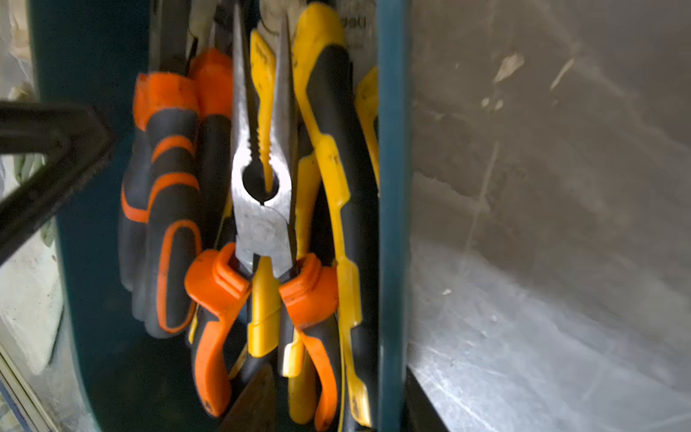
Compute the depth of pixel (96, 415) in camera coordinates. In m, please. 0.131 metres
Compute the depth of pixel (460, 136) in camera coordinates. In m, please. 0.122 metres
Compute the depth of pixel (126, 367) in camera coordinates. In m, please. 0.144 metres
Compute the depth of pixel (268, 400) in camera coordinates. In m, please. 0.088 metres
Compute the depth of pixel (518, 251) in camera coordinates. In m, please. 0.120 metres
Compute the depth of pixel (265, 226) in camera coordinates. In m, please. 0.098 metres
